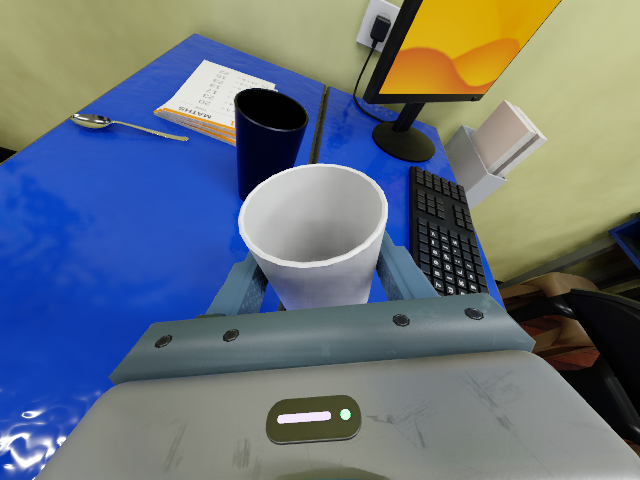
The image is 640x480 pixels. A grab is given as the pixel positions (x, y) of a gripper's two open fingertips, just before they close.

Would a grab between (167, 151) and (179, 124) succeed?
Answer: No

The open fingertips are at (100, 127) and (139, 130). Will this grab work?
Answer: No

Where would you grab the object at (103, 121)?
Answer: [[106, 136], [113, 116]]

